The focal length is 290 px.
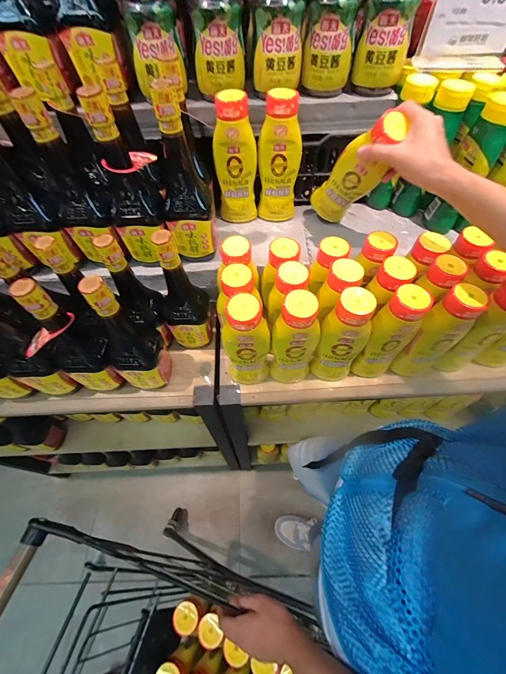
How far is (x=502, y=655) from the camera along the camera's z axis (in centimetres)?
19.8

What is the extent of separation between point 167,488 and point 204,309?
1.022 meters

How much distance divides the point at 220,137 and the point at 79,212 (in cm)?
26.8

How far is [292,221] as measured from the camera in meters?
0.641

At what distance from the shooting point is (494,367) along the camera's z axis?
1.929ft

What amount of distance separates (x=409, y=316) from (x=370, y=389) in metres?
0.201

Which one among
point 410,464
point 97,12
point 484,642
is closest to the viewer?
point 484,642

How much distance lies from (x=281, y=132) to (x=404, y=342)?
41.6cm

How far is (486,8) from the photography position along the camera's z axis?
1.533 ft

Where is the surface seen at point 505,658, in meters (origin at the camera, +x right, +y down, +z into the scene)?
(0.170, 0.217, 0.196)

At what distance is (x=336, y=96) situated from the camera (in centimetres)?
52.4

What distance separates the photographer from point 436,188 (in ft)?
1.346

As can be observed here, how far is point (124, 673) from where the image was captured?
52.2 centimetres

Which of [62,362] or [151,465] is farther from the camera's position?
[151,465]

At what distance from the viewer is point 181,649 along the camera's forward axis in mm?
593

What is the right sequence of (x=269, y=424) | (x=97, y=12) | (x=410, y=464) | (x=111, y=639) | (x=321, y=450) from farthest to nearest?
(x=269, y=424) > (x=321, y=450) > (x=111, y=639) > (x=97, y=12) > (x=410, y=464)

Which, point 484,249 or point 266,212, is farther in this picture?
point 266,212

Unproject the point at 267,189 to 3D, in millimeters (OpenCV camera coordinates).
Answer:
(29, -298, 588)

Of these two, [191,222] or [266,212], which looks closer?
[191,222]

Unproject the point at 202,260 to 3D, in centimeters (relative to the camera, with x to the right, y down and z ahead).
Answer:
(-9.9, -15.2, 57.4)

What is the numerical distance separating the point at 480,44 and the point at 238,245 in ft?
1.788

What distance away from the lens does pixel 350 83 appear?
0.526 metres

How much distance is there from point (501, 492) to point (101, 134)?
0.604m
